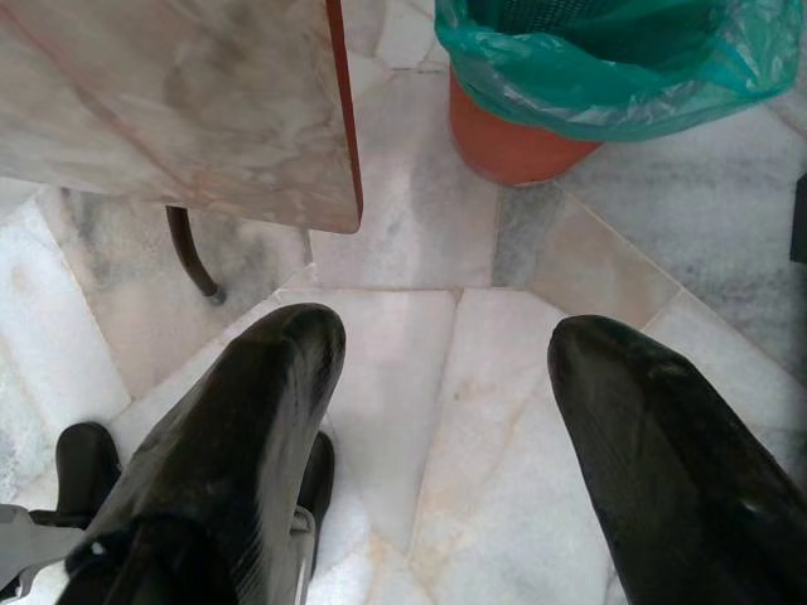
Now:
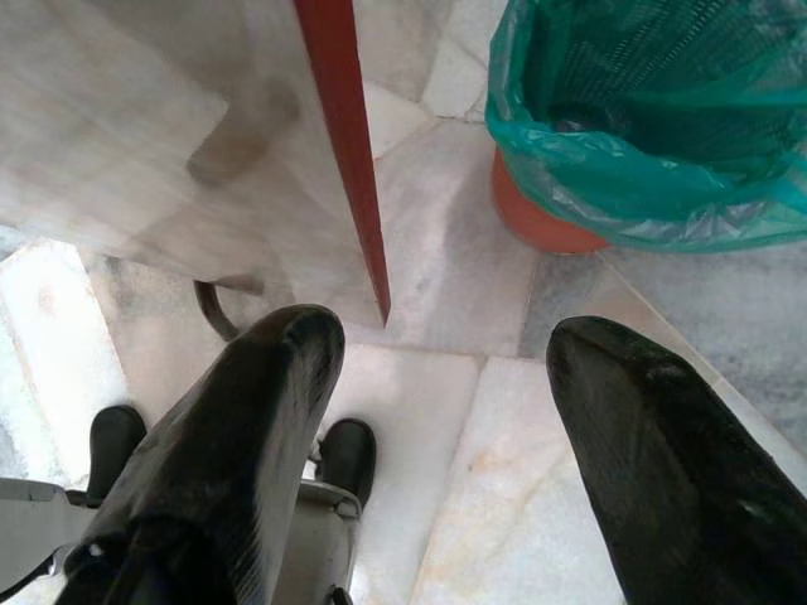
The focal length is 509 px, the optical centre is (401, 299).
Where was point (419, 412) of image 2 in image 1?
[402, 349]
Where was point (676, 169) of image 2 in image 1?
[615, 66]
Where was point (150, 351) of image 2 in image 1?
[131, 316]
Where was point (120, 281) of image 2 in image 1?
[94, 252]
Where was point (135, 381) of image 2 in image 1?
[118, 348]
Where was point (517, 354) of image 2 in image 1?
[490, 284]
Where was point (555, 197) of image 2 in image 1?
[506, 93]
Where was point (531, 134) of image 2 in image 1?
[478, 36]
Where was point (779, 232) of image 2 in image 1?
[710, 106]
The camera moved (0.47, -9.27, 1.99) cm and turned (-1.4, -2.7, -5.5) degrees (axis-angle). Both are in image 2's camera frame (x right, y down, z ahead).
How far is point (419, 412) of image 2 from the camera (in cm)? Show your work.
Same point in image 1: (402, 349)
Lens distortion: small
Corrected for the turn = (402, 349) rotated by (1.4, 2.7, 5.5) degrees = (422, 338)
Parallax in y = 338 - 412 = -74 px
Pixels from centre = 338 - 299 = 39 px
Depth = (focal length × move down - pixels from centre × move ahead) / parallax = (509 × (-9.27) - 39 × 1.99) / (-74) = (-4718.43 - 77.61) / (-74) = -4796.04 / (-74) = 64.8 cm
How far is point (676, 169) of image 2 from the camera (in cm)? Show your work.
Same point in image 1: (615, 66)
Lens distortion: small
Corrected for the turn = (615, 66) rotated by (1.4, 2.7, 5.5) degrees = (669, 69)
Parallax in y = 69 - 169 = -100 px
Pixels from centre = 69 - 299 = -230 px
Depth = (focal length × move down - pixels from centre × move ahead) / parallax = (509 × (-9.27) - (-230) × 1.99) / (-100) = (-4718.43 - (-457.7)) / (-100) = -4260.73 / (-100) = 42.6 cm
